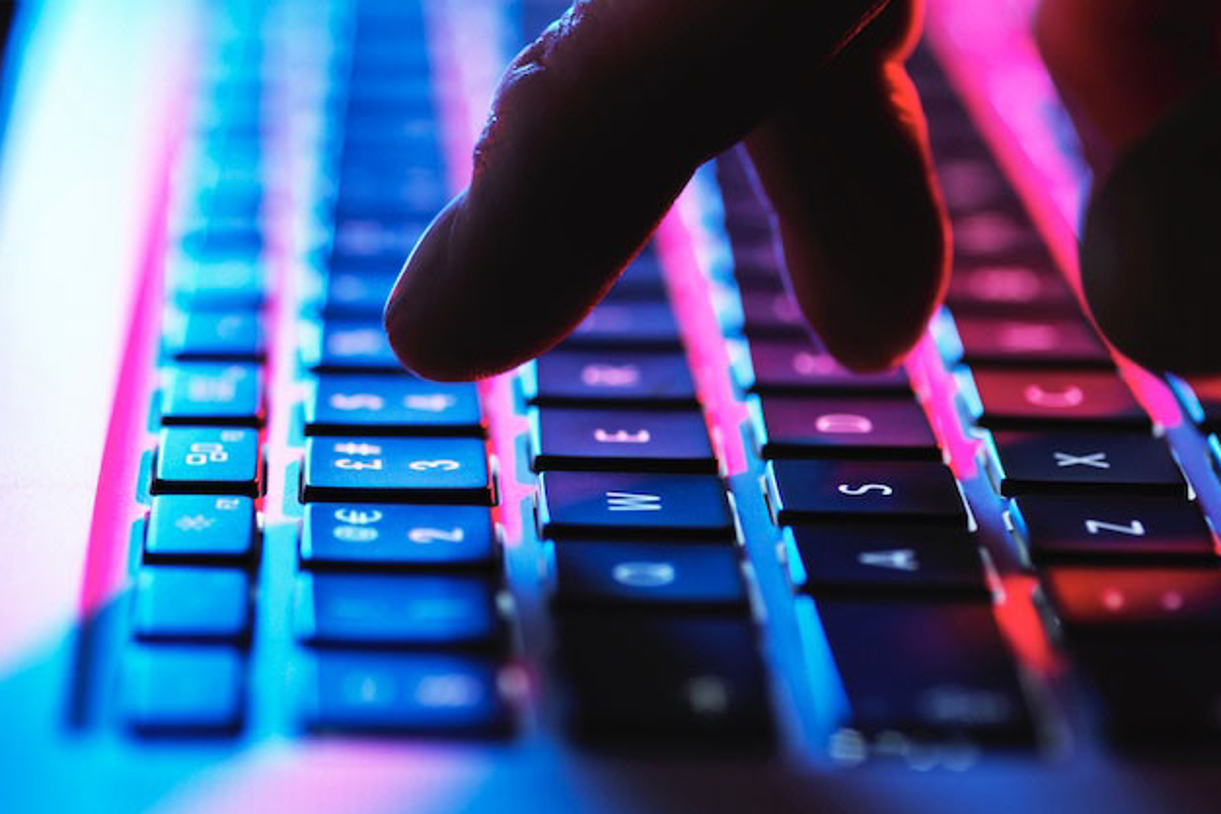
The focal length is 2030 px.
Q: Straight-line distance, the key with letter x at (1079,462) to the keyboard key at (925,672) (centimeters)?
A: They're about 2.9 centimeters apart.
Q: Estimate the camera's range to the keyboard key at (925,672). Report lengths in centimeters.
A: Roughly 14.2 centimeters.
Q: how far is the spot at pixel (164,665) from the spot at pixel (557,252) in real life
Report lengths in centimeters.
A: I get 4.1 centimeters.
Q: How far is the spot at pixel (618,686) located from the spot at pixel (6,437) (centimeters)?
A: My estimate is 5.6 centimeters.
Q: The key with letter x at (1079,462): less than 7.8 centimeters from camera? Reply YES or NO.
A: NO.
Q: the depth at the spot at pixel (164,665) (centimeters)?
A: Around 14.3 centimeters.
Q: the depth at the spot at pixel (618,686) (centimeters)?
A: 14.1 centimeters or so.
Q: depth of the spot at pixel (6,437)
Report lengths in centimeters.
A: The spot at pixel (6,437) sits about 16.9 centimeters away.
